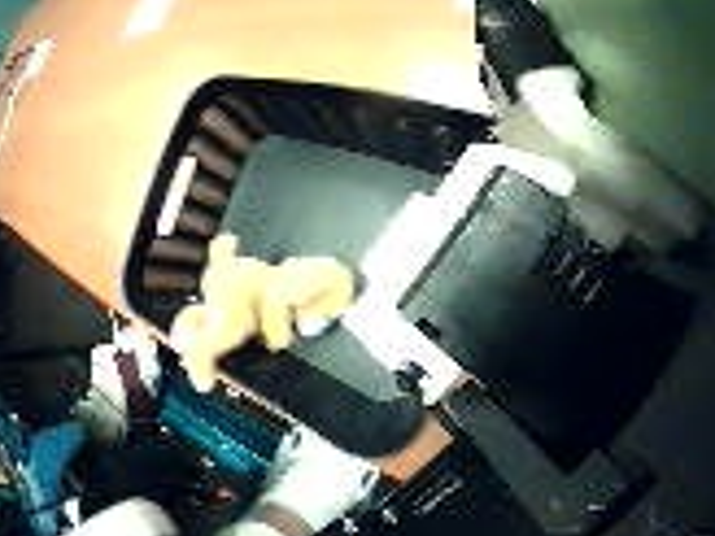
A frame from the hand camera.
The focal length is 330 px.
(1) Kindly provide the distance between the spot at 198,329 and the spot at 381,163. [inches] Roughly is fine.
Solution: 12 inches
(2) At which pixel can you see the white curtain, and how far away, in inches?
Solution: This image doesn't seem to have a white curtain in it.
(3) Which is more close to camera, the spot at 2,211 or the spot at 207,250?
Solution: the spot at 207,250
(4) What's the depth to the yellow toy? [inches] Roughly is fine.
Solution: 12 inches
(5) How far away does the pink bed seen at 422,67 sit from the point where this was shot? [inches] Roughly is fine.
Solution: I can't tell, because I don't see any pink bed.
